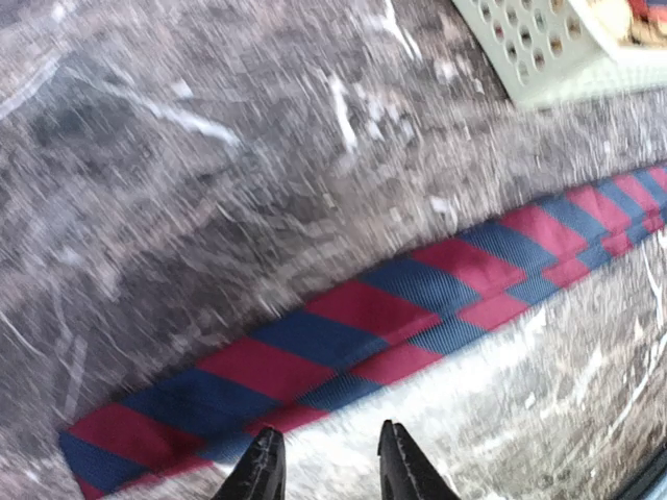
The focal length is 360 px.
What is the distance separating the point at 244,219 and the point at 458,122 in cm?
12.3

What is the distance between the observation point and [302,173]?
0.16m

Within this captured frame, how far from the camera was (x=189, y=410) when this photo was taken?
0.14m

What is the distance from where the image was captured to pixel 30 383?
0.13 metres

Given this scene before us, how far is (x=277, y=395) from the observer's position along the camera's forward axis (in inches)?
5.73

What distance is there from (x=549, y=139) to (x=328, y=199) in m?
0.15

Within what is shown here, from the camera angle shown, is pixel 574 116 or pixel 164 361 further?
pixel 574 116

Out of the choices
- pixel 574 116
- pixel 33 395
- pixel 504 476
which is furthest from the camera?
pixel 574 116

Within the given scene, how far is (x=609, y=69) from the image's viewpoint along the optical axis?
125 mm

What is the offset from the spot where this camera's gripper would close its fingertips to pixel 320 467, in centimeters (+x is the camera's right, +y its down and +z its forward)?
(-0.4, 4.9, 5.8)

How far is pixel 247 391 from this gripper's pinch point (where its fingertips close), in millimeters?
63

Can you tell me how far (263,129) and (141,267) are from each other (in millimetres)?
86

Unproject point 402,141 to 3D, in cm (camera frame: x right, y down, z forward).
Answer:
(3.9, -5.5, 17.0)

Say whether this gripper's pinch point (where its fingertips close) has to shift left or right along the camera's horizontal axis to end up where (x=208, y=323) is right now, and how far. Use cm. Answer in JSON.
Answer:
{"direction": "left", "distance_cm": 5.4}

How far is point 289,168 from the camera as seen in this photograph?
0.531 feet

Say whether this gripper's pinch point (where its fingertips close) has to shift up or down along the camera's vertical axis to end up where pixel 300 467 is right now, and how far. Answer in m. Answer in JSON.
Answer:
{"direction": "down", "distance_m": 0.049}

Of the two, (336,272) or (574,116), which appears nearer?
(336,272)

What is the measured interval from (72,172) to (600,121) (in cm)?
33.8

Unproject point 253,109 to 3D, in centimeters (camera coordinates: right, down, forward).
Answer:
(-3.4, -6.9, 16.2)

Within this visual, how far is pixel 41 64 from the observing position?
0.488 ft

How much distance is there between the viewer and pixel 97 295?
0.14 metres

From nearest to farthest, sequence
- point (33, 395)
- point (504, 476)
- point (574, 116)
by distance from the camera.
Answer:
point (33, 395) → point (504, 476) → point (574, 116)

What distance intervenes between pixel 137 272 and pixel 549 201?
218 mm

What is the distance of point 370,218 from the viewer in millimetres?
164

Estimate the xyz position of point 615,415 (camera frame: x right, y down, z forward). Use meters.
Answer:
(0.205, 0.115, 0.175)
